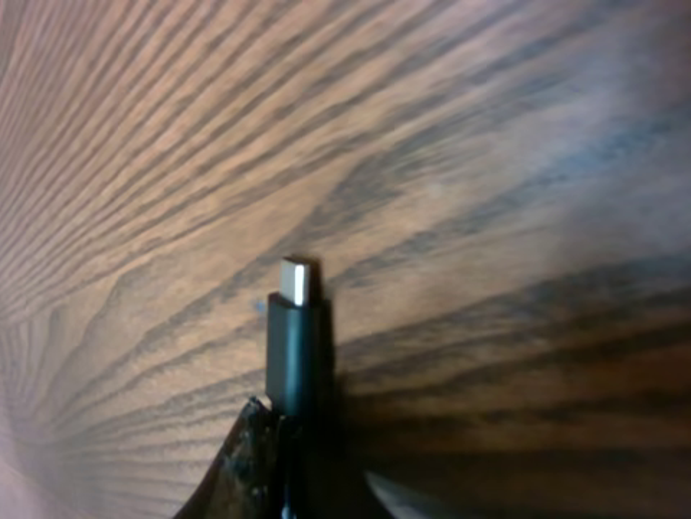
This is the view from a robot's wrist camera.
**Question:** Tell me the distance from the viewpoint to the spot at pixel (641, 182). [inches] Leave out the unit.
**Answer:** 2.1

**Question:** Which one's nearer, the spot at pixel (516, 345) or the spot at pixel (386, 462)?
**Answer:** spot at pixel (516, 345)

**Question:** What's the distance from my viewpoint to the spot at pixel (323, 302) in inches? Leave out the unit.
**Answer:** 3.4

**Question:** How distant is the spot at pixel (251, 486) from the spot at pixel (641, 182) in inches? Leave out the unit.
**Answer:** 2.3

